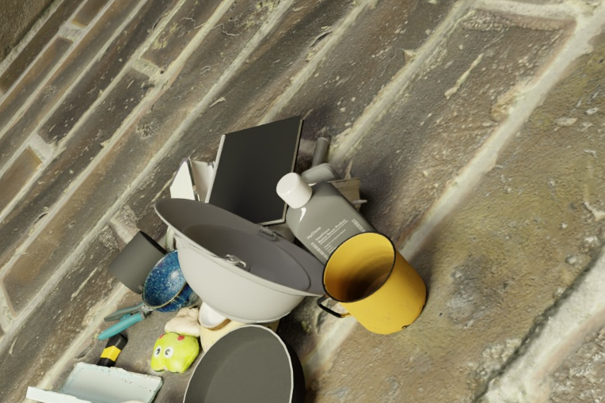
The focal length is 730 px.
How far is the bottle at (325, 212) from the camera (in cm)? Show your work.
Opposite edges: (283, 175), (342, 243)
True size: about 11.9 cm
Apparent size = sqrt((342 - 283)^2 + (243 - 175)^2) = 90 px
Depth = focal length * true size / apparent size = 730 * 11.9 / 90 = 96.5 cm
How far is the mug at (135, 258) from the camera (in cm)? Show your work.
Opposite edges: (155, 240), (122, 283)
True size: about 9.7 cm
Apparent size = sqrt((155 - 122)^2 + (283 - 240)^2) = 54 px
Depth = focal length * true size / apparent size = 730 * 9.7 / 54 = 131.1 cm
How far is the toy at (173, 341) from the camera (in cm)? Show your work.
Opposite edges: (196, 308), (158, 372)
True size: about 11.8 cm
Apparent size = sqrt((196 - 158)^2 + (372 - 308)^2) = 74 px
Depth = focal length * true size / apparent size = 730 * 11.8 / 74 = 116.4 cm
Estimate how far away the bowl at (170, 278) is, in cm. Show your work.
Opposite edges: (163, 256), (183, 307)
True size: about 9.1 cm
Apparent size = sqrt((183 - 163)^2 + (307 - 256)^2) = 55 px
Depth = focal length * true size / apparent size = 730 * 9.1 / 55 = 120.8 cm
